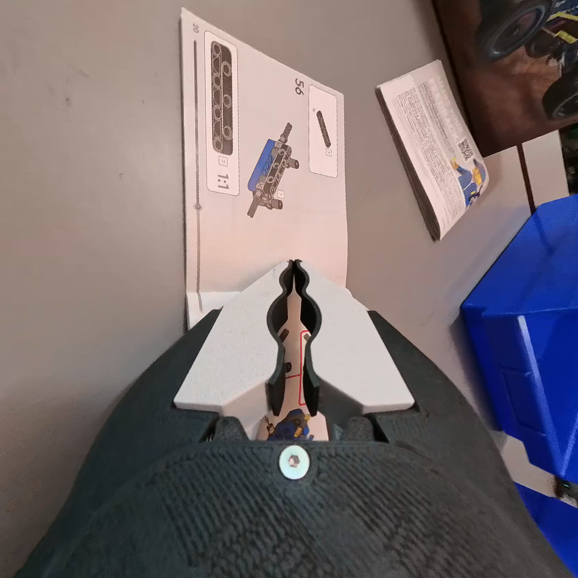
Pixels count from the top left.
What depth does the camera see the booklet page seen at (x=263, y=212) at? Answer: About 145mm
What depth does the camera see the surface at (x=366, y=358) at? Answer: About 76mm
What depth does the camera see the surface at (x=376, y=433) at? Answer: About 60mm
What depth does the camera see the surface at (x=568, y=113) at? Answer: About 207mm
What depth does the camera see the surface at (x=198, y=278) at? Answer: About 129mm
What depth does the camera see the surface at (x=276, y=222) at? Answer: About 149mm
